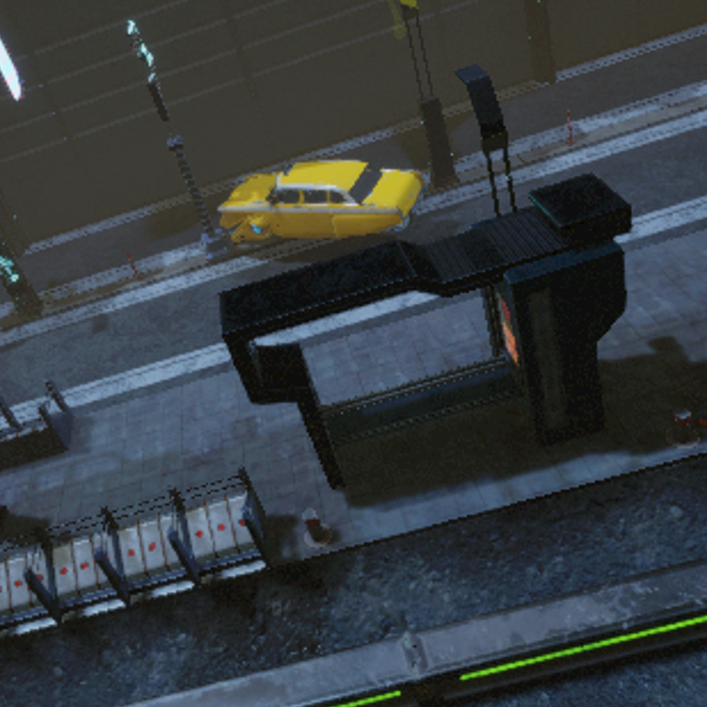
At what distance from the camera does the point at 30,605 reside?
1223 centimetres

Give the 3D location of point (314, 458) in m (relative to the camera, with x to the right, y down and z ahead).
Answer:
(-0.81, 1.80, 13.71)

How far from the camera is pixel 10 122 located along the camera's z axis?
809 inches

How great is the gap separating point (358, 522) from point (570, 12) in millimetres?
17762

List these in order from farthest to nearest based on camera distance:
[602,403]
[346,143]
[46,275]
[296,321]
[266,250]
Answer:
[346,143] > [46,275] > [266,250] > [602,403] > [296,321]

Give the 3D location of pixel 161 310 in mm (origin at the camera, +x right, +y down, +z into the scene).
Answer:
(-5025, -1162, 18422)

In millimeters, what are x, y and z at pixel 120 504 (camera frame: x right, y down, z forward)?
(-4466, 2781, 13839)

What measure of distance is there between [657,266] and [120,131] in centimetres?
1535

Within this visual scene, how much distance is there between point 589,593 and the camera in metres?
11.4

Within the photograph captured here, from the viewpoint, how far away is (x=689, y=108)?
19.8 metres

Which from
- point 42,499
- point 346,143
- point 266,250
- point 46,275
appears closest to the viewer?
point 42,499

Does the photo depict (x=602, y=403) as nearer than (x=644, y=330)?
Yes

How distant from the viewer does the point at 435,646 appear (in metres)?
11.3

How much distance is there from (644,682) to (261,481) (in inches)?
244

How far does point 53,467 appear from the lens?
14934 mm

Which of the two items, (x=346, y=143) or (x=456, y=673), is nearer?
(x=456, y=673)

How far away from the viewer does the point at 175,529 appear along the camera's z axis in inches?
486

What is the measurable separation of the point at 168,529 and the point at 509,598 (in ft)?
17.1

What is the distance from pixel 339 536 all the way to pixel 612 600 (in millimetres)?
3869

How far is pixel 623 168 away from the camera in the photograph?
18484 millimetres

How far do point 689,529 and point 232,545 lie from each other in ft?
22.5

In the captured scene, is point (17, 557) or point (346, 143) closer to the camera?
point (17, 557)

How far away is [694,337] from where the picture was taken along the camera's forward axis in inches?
552
